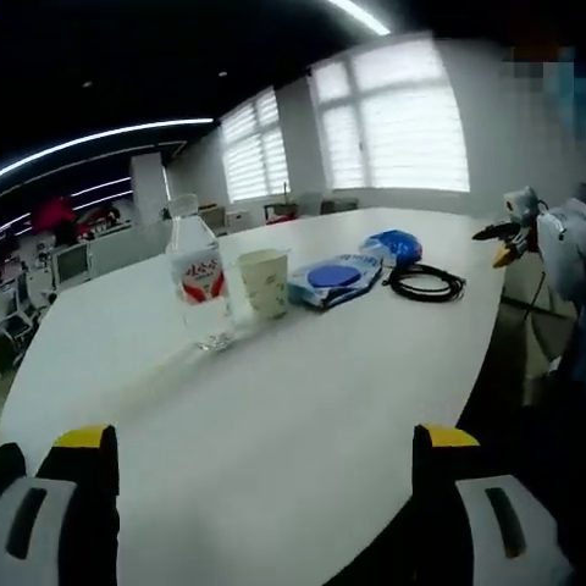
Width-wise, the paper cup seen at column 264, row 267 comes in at 0.054 m.
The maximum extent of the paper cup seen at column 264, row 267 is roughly 0.096 m.
